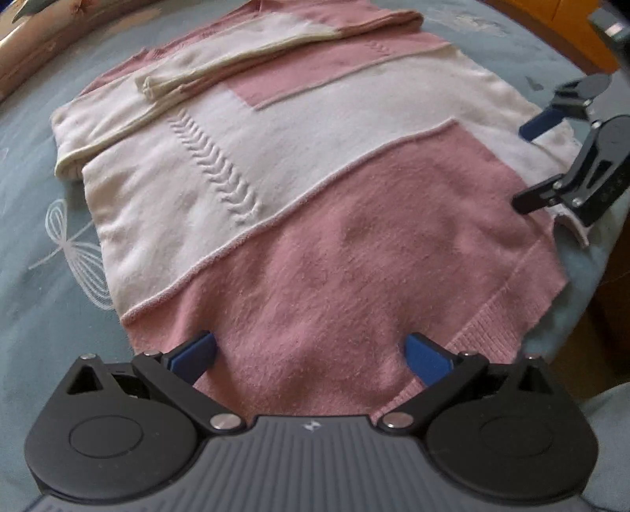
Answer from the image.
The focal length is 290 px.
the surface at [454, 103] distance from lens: 22.0 centimeters.
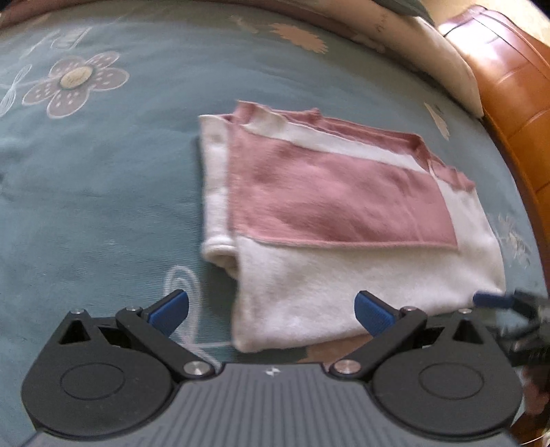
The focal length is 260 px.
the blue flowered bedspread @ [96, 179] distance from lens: 19.5 centimeters.
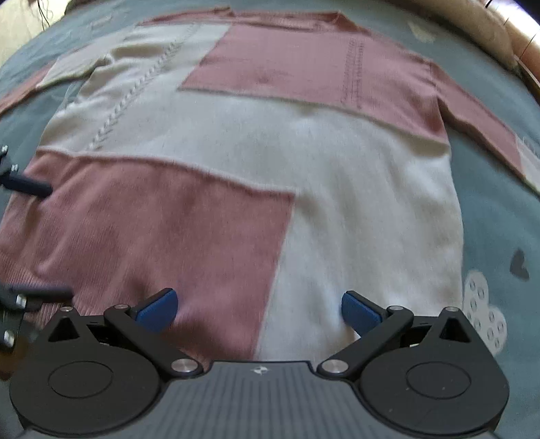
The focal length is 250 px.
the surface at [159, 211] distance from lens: 16.3 centimeters.
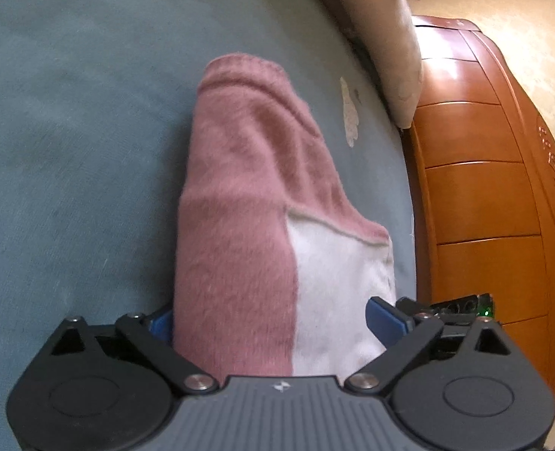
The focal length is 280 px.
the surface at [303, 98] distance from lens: 27.4 centimeters.
